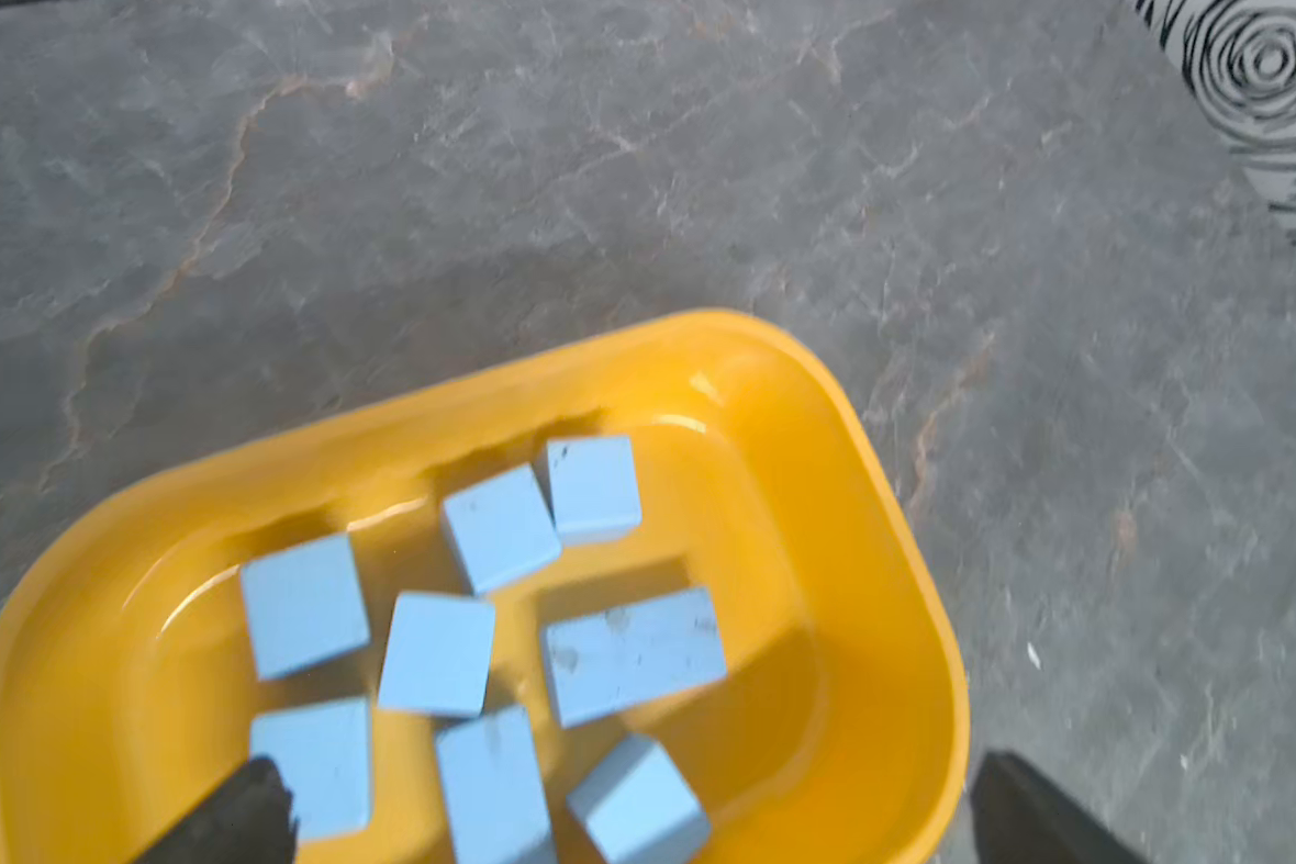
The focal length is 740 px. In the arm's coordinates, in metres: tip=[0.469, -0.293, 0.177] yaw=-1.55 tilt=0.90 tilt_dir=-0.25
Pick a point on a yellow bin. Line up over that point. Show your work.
Yellow bin: at (119, 692)
Going straight down, the gripper lands at: (482, 714)
Offset right in the picture: about -0.100 m
Offset up in the picture: about 0.006 m
Picture right, in the arm's axes = (cos(yaw), sin(yaw)) = (cos(-1.55), sin(-1.55)) = (0.021, -1.000)
Picture up, in the arm's axes = (-sin(yaw), cos(yaw)) = (1.000, 0.021)
Move = offset right * picture right + offset up * picture up = -0.100 * (0.021, -1.000) + 0.006 * (1.000, 0.021) = (0.004, 0.100) m
Target = tip + move = (0.469, -0.293) + (0.004, 0.100) = (0.473, -0.193) m
Distance to move = sqrt(0.004^2 + 0.100^2) = 0.100 m
Lined up before moving (within 0.02 m)? 0.100 >= 0.02, so no
